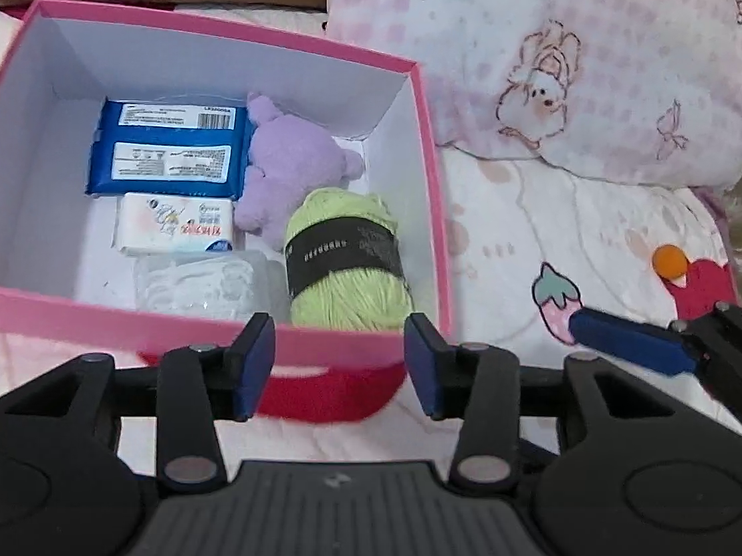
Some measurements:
- Let me know the length of the white tissue pack at pixel (178,222). (in millimetres) Roughly is fine. Reply in plain English.
- End to end, the white tissue pack at pixel (178,222) spans about 84 millimeters.
- How long would a straight line from the blue wipes pack at pixel (167,147) to the purple plush toy at pixel (293,171) be (millimetres)? Roughly is fine. Reply in plain English.
- The actual distance between the blue wipes pack at pixel (167,147) and the purple plush toy is close to 97 millimeters.
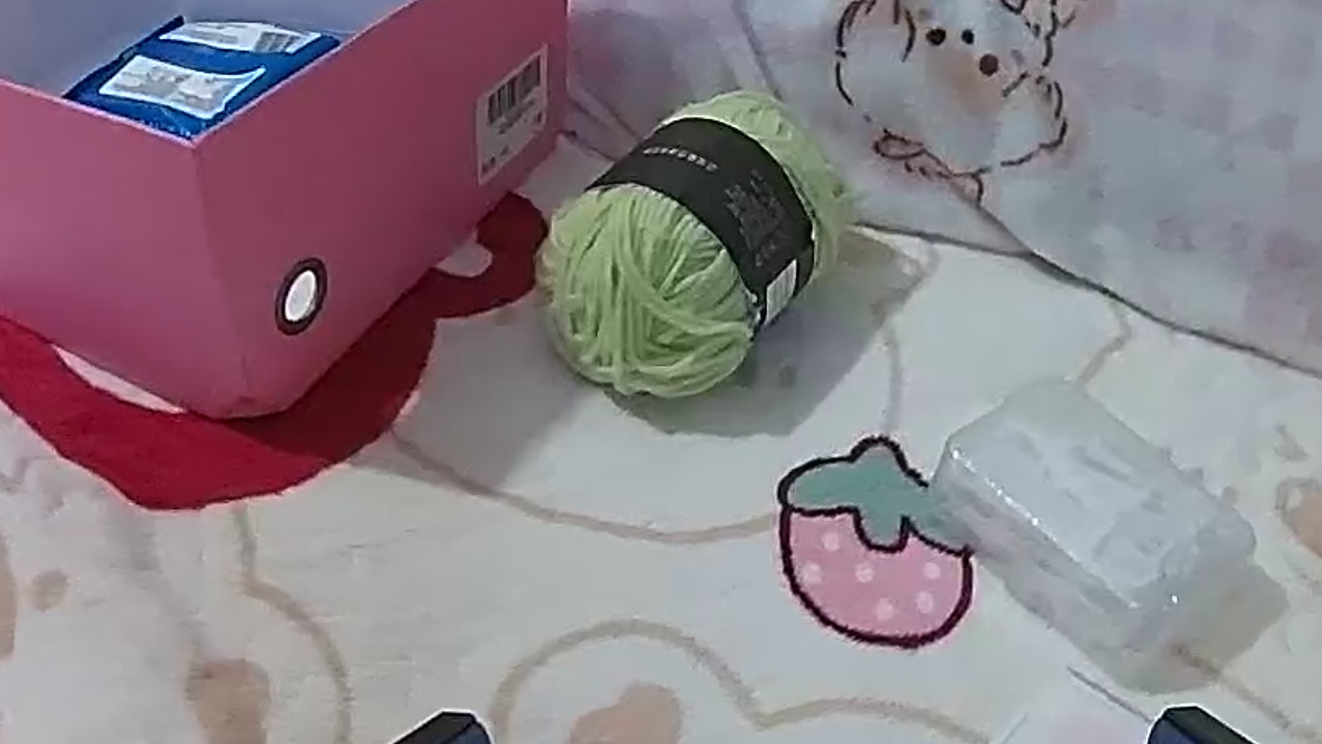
- Let me know the length of the green yarn ball. (in millimetres) Roughly is fine. Reply in plain English.
- End to end, the green yarn ball spans about 114 millimeters.
- How long would a straight line from the open pink box at pixel (368,176) to the green yarn ball at pixel (686,246) be (millimetres)? Roughly is fine. Reply in plain English.
- The actual distance between the open pink box and the green yarn ball is close to 107 millimeters.
